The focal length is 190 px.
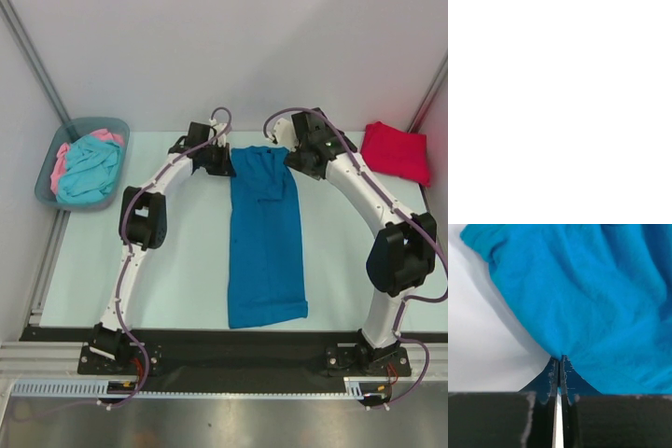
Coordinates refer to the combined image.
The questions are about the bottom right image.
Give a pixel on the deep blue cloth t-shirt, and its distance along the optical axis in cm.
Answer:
[608,306], 15.4 cm

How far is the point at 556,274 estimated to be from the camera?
0.445 ft

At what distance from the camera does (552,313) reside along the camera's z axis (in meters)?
0.137

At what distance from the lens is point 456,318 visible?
0.118 meters

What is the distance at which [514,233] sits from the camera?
11.4cm

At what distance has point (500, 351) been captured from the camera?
13.1 cm

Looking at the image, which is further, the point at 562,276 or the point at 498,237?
the point at 562,276

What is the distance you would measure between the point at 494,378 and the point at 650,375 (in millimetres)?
143

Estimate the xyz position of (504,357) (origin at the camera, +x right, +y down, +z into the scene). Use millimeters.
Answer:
(-39, 15, 133)

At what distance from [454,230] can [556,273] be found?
67 millimetres

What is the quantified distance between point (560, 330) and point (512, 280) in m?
0.049

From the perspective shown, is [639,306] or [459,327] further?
[639,306]

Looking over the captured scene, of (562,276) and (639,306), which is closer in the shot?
(562,276)

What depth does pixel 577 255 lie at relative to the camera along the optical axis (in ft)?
0.453

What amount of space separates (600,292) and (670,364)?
4.28 inches

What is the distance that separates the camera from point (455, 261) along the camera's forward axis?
0.113 metres

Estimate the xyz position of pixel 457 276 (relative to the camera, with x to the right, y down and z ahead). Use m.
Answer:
(-0.062, -0.036, 0.114)

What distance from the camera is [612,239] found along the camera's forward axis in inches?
5.72
